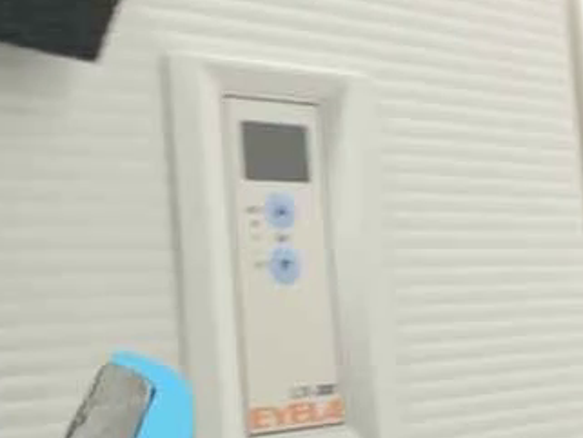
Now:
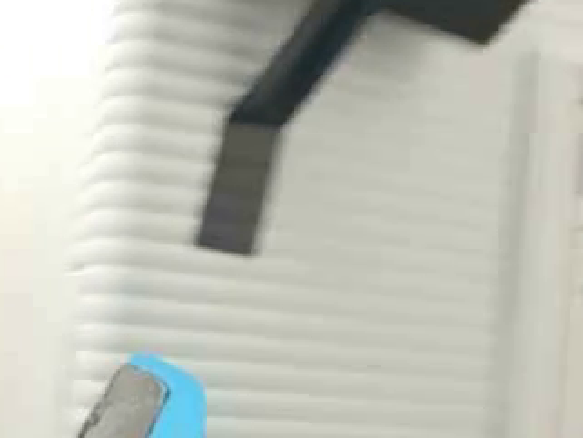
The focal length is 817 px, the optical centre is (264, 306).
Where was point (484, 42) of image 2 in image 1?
[93, 57]
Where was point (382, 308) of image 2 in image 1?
[52, 311]
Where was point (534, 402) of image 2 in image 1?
[222, 375]
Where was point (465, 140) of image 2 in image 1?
[115, 145]
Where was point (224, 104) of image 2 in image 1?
out of view
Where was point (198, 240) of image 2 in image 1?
out of view
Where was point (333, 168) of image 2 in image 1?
out of view
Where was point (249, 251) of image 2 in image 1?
out of view
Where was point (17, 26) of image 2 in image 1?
out of view
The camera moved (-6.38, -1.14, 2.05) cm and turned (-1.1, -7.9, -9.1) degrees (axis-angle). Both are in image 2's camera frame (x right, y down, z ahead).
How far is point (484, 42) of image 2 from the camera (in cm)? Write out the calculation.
In image 1: (93, 57)
Lens distortion: small
Corrected for the turn = (93, 57) rotated by (1.1, 7.9, 9.1) degrees = (249, 29)
Disparity in x = 249 - 484 = -235 px
Pixels from centre = 249 - 264 = -15 px
Depth = (focal length * move right - pixels from centre * move ahead) / disparity = (817 * (-6.38) - (-15) * 2.05) / (-235) = (-5212.46 - (-30.75)) / (-235) = -5181.71 / (-235) = 22.0 cm
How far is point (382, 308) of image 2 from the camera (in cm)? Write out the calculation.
In image 1: (52, 311)
Lens distortion: small
Corrected for the turn = (52, 311) rotated by (1.1, 7.9, 9.1) degrees = (171, 271)
Disparity in x = 171 - 382 = -211 px
Pixels from centre = 171 - 264 = -93 px
Depth = (focal length * move right - pixels from centre * move ahead) / disparity = (817 * (-6.38) - (-93) * 2.05) / (-211) = (-5212.46 - (-190.65)) / (-211) = -5021.81 / (-211) = 23.8 cm
